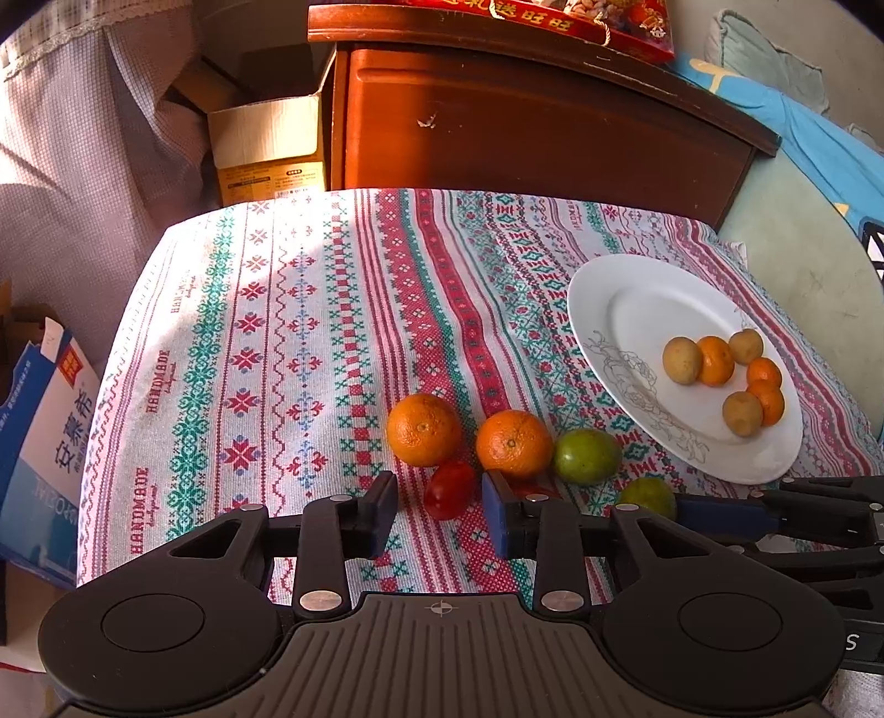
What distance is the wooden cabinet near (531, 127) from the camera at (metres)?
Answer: The camera is 0.296m from the wooden cabinet near (531, 127).
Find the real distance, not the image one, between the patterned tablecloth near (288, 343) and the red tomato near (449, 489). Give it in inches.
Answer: approx 4.7in
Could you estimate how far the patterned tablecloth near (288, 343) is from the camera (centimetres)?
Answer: Depth: 21.3cm.
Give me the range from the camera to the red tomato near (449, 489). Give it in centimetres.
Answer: 16.1cm, roughly.
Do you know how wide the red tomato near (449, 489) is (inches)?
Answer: About 1.1in, judging by the image.
